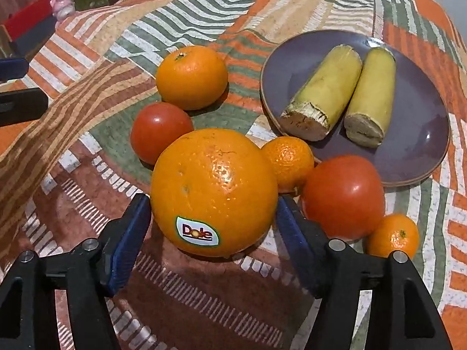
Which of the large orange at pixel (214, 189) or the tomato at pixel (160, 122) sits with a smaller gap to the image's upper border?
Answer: the tomato
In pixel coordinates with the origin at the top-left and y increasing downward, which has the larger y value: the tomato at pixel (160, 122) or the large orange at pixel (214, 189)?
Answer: the large orange
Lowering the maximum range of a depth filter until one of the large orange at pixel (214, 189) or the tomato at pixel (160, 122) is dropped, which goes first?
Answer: the tomato
